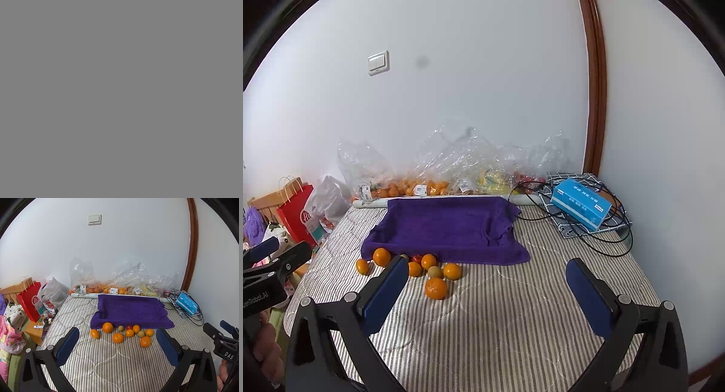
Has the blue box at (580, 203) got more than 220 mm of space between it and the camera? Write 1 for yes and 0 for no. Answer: 1
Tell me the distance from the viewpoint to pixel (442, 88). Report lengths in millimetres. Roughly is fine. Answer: Its depth is about 528 mm.
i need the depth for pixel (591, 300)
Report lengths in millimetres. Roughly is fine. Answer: About 73 mm from the camera.
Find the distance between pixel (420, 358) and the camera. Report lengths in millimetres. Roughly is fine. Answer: Its depth is about 206 mm.
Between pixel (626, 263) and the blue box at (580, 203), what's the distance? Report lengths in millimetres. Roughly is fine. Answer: 195 mm
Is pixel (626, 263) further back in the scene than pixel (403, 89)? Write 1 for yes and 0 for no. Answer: 0
